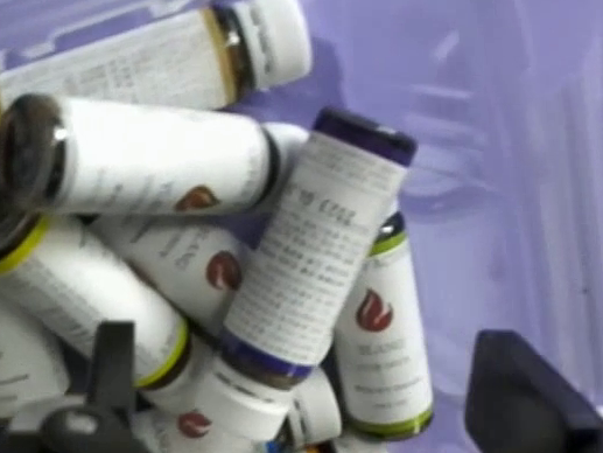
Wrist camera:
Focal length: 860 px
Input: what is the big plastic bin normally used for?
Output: it's used for storing and holding things together.
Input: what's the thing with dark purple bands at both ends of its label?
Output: a small bottle
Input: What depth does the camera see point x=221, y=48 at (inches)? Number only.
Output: 7.8
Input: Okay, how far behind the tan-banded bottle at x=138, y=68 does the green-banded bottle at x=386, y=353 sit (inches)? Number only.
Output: 1.7
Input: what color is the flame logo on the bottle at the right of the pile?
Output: dark red
